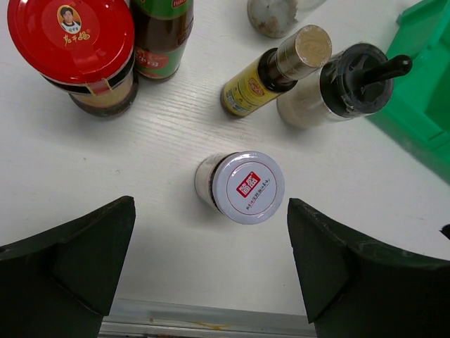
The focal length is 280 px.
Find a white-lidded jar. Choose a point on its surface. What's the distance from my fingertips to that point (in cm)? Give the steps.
Where the fingertips would meet: at (209, 202), depth ≈ 14.9 cm
White-lidded jar: at (241, 184), depth ≈ 22.5 cm
Forward = object depth − fingertip depth = 22.5 − 14.9 = 7.6 cm
Right of the fingertips ≈ 2.3 cm
Down from the fingertips ≈ -0.6 cm
Distance = √(forward² + right² + down²) = √(7.6² + 2.3² + (-0.6)²) = 8.0 cm
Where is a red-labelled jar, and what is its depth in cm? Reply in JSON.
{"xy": [77, 41], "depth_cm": 15.5}
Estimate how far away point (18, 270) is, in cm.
6.6
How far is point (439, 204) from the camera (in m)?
0.411
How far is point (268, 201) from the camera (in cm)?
23.2
